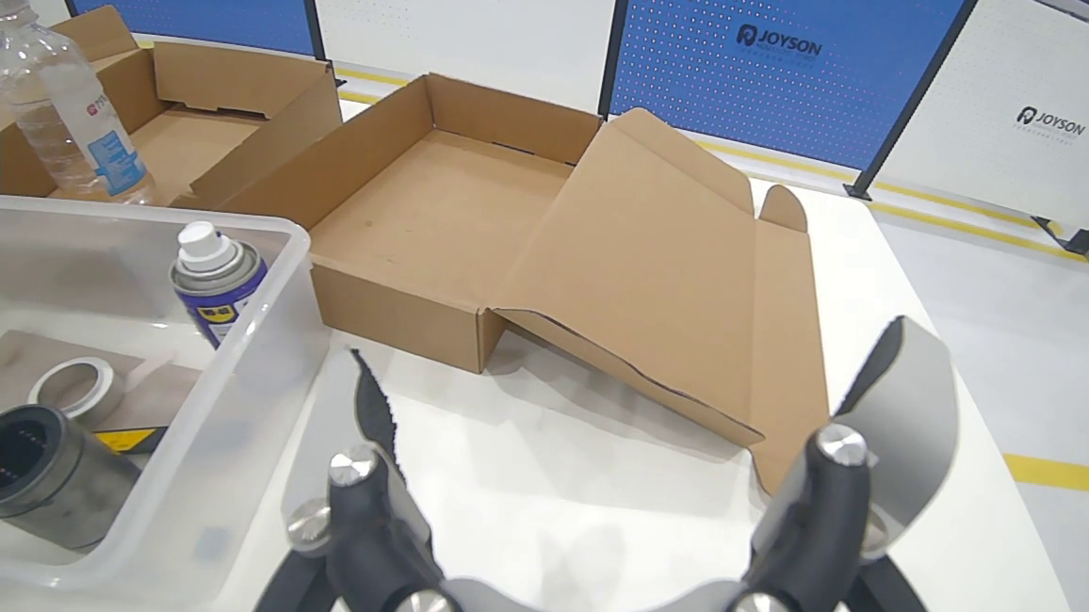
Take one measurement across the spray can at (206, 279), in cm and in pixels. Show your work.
Actual size ≈ 4.2 cm
Edges: (187, 309), (232, 239)
Apparent size = √((232 - 187)² + (309 - 239)²) = 83 px
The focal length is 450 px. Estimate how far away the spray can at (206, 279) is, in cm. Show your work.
Distance = focal length · actual size / apparent size = 450 · 4.2 / 83 = 22.8 cm
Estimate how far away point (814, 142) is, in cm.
223.5
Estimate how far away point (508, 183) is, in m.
0.488
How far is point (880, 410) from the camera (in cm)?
8.3
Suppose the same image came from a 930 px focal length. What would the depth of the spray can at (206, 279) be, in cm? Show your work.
Distance = focal length · actual size / apparent size = 930 · 4.2 / 83 = 47.1 cm
